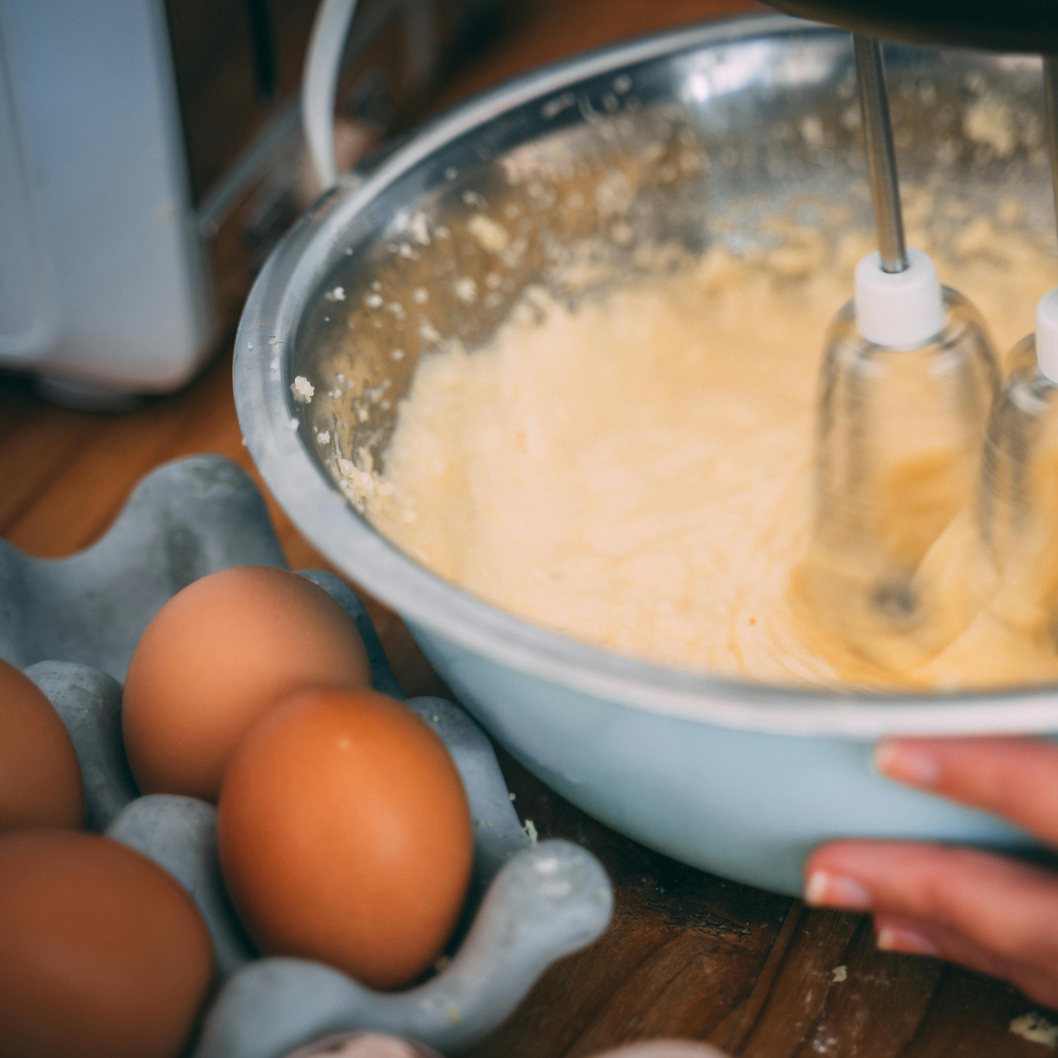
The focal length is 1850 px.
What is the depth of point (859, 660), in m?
0.406
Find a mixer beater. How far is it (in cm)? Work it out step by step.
Position in the image: (893, 416)
Edge pixels: (879, 45), (879, 658)
Size in pixels = 658 - 45 = 613 px
True size ~ 13.3 cm
Distance = focal length * true size / size in pixels = 1850 * 13.3 / 613 = 40.1 cm
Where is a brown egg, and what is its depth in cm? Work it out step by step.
Position in the image: (347, 836)
Edge pixels: (309, 690), (388, 985)
Size in pixels = sqrt((388 - 309)**2 + (985 - 690)**2) = 305 px
True size ~ 5.1 cm
Distance = focal length * true size / size in pixels = 1850 * 5.1 / 305 = 30.9 cm
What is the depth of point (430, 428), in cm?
42.4
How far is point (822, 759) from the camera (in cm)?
29.2
